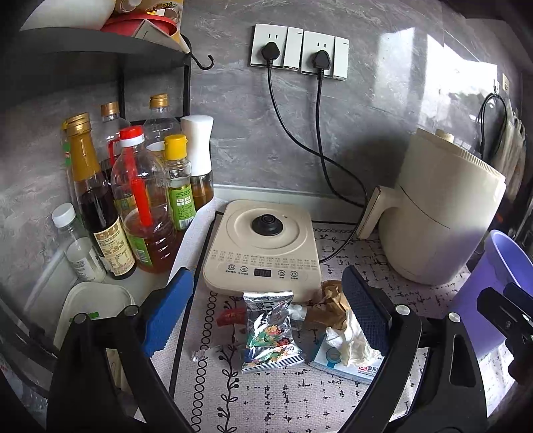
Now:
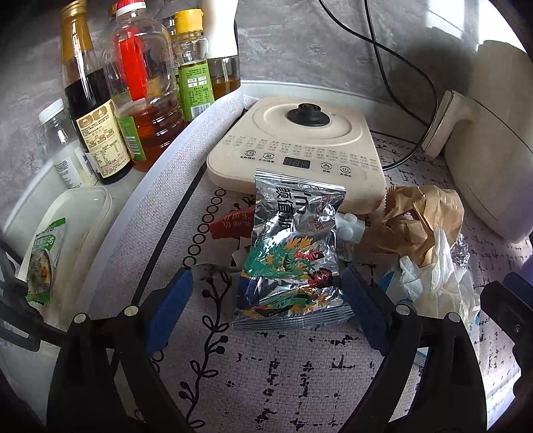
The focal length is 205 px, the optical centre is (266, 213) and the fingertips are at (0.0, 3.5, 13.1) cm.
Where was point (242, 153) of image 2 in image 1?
[226, 267]
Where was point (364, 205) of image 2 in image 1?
[306, 297]
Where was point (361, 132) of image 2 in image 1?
[306, 234]
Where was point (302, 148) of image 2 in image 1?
[265, 258]
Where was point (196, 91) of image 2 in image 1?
[183, 208]
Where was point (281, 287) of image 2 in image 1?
[264, 349]
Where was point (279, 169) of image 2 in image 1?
[252, 280]
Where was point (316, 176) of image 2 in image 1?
[276, 283]
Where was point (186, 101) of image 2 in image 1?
[176, 215]
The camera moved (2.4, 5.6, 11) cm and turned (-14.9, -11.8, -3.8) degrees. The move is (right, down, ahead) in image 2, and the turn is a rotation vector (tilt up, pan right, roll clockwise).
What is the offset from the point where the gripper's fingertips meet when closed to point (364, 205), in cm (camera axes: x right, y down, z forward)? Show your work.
Match in image 1: (306, 297)
Lens distortion: too large to triangulate
Depth by eye ≈ 15.1 cm
Right of the camera ≈ 7.9 cm
Down from the camera ≈ -0.6 cm
Offset = (right, down, depth) - fingertips = (7.9, -0.6, 15.1) - (0.0, 3.5, 13.1) = (7.9, -4.1, 2.0) cm
Between the fingers? no
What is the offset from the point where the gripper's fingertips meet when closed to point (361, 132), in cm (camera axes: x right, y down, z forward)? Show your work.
Match in image 1: (306, 234)
Lens distortion: too large to triangulate
Depth by eye ≈ 22.8 cm
Right of the camera ≈ 12.2 cm
Down from the camera ≈ -10.4 cm
Offset = (right, down, depth) - fingertips = (12.2, -10.4, 22.8) - (0.0, 3.5, 13.1) = (12.2, -13.9, 9.7) cm
Between the fingers? no
